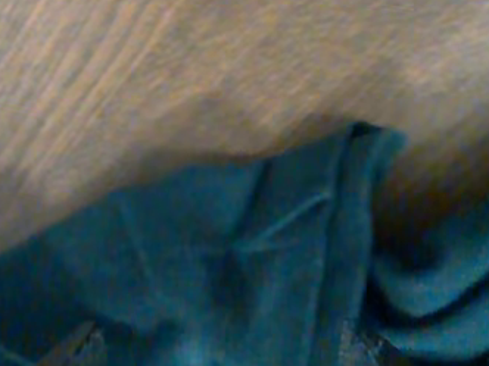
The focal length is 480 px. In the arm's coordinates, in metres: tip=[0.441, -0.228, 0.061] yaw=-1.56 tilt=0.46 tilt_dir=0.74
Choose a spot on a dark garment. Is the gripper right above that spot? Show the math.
Dark garment: at (220, 263)
Going straight down, the gripper lands at: (270, 277)
Error right in the image ≈ -0.016 m
Error up in the image ≈ 0.001 m
Image right, in the arm's axes = (cos(yaw), sin(yaw)) = (cos(-1.56), sin(-1.56)) = (0.011, -1.000)
Image up, in the arm's axes = (-sin(yaw), cos(yaw)) = (1.000, 0.011)
Move = error right × image right + error up × image up = -0.016 × (0.011, -1.000) + 0.001 × (1.000, 0.011) = (0.001, 0.016) m
Goal = tip + move = (0.441, -0.228) + (0.001, 0.016) = (0.442, -0.212) m
Distance to move = √(0.001² + 0.016²) = 0.016 m
Lined up (within 0.02 m)? 0.016 < 0.02, so yes
